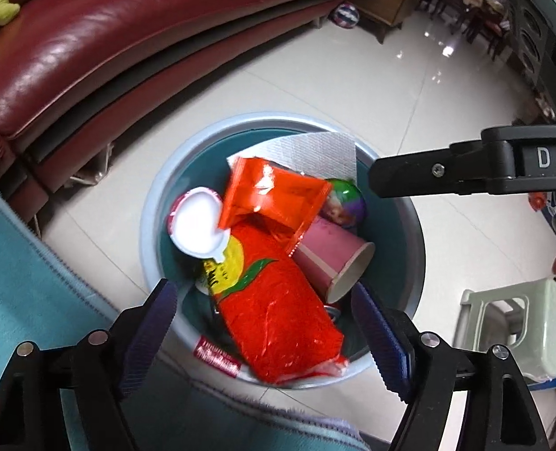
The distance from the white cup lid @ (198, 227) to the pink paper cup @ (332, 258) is 4.7in.
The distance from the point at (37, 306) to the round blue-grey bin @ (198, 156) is 6.7in.
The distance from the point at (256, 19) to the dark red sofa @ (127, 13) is 18.2in.
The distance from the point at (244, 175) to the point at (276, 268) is 3.3in.
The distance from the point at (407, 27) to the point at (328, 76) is 60.3in.
